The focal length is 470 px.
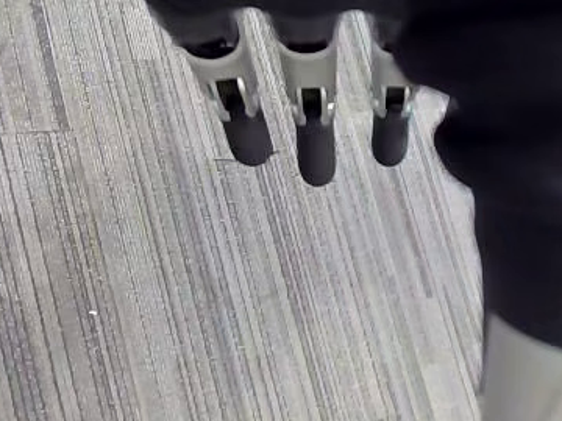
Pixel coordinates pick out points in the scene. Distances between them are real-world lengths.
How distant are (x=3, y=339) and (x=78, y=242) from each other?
122 mm

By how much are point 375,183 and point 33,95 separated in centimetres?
47.0

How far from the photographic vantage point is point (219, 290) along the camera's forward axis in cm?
63.4

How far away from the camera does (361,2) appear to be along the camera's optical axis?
74mm

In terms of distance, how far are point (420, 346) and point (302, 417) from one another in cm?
22.3

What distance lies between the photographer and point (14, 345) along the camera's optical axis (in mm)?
550

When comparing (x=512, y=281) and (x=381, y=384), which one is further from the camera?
(x=381, y=384)

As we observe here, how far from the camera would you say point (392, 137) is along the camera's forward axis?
161 mm

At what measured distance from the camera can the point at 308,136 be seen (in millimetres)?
169

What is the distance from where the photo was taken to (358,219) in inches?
29.03

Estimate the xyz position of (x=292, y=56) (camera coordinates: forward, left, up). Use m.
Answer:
(0.138, -0.004, 0.043)

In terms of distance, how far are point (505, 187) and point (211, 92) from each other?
10.4 centimetres

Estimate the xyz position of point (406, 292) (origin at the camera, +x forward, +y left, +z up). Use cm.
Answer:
(73.6, -20.2, -13.2)

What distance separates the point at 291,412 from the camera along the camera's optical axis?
626 mm

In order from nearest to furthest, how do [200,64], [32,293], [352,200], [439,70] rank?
1. [439,70]
2. [200,64]
3. [32,293]
4. [352,200]

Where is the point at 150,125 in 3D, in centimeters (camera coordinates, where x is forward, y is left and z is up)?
(65.8, 16.3, 10.9)

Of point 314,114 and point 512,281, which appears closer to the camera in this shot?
point 512,281

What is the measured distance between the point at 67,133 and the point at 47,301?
198 mm

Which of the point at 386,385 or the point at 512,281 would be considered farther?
the point at 386,385

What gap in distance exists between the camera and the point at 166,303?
0.610 m

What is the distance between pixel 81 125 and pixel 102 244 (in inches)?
5.79

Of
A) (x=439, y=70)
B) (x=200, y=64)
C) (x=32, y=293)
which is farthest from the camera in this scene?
(x=32, y=293)

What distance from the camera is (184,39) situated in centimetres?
11.5
